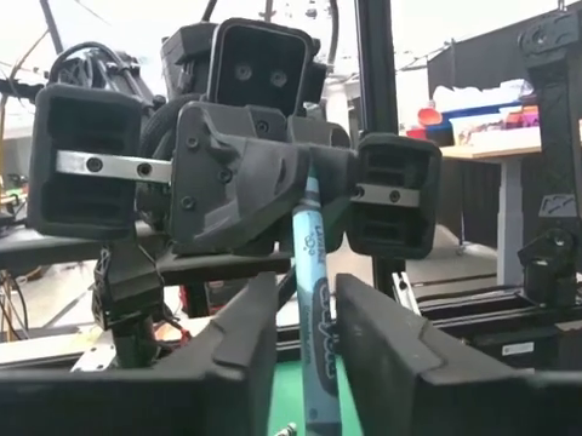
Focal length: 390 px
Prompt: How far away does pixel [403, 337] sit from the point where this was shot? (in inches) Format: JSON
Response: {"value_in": 2.7}

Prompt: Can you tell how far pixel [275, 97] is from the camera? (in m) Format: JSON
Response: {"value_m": 0.204}

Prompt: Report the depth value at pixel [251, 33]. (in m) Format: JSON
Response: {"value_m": 0.191}

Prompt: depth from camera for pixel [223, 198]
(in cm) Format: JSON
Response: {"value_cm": 16.1}

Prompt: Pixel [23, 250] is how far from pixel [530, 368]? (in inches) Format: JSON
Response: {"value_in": 38.0}

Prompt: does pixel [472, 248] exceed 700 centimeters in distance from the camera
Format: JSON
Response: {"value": false}

